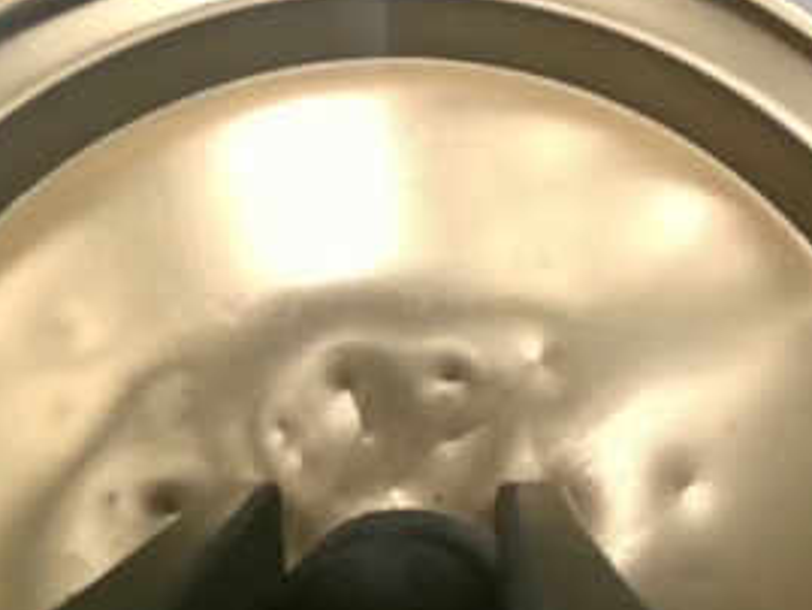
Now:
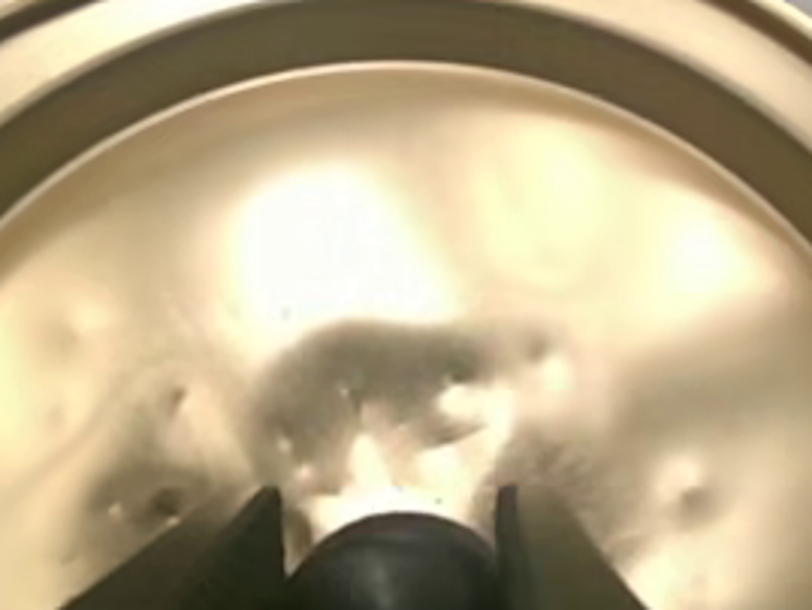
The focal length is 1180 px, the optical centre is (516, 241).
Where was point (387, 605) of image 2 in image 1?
moved
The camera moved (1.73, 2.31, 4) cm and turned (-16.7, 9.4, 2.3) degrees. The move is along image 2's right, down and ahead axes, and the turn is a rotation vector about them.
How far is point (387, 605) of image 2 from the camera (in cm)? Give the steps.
Same point in image 1: it moved, so can't triangulate
Depth by eye ≈ 11.4 cm
